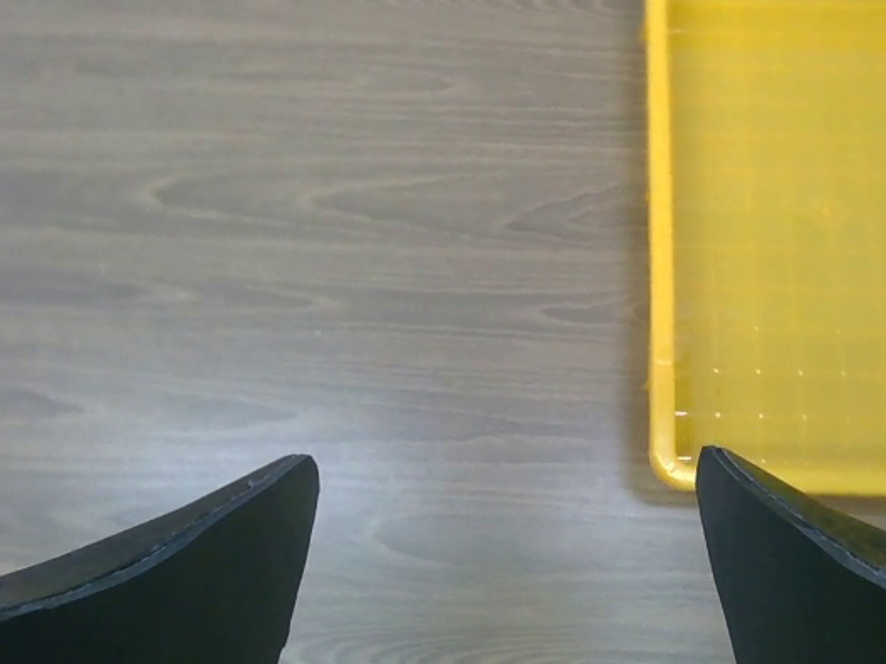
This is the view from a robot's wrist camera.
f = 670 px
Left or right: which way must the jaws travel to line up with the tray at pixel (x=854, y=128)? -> right
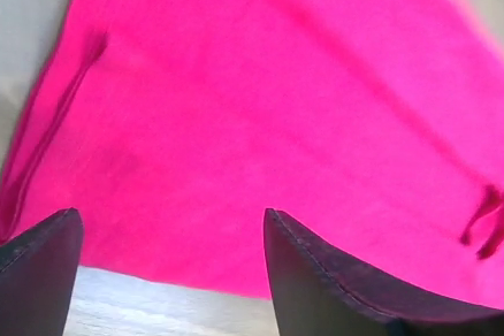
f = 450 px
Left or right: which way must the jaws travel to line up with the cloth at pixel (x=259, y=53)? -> right
